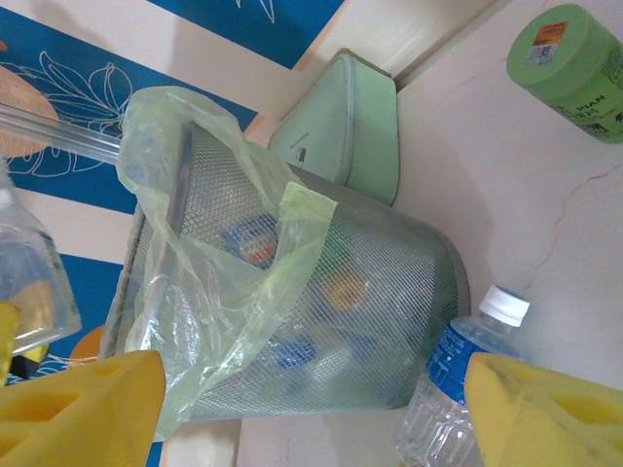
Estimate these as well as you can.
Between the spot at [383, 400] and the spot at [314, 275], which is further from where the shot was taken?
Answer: the spot at [383, 400]
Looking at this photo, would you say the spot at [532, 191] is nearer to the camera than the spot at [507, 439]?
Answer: no
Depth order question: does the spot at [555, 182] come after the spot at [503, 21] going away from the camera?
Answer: no
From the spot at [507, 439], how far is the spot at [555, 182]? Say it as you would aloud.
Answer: thirty centimetres
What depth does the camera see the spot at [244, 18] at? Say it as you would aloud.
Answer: fifty centimetres
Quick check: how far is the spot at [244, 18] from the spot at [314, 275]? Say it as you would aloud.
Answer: thirty-nine centimetres
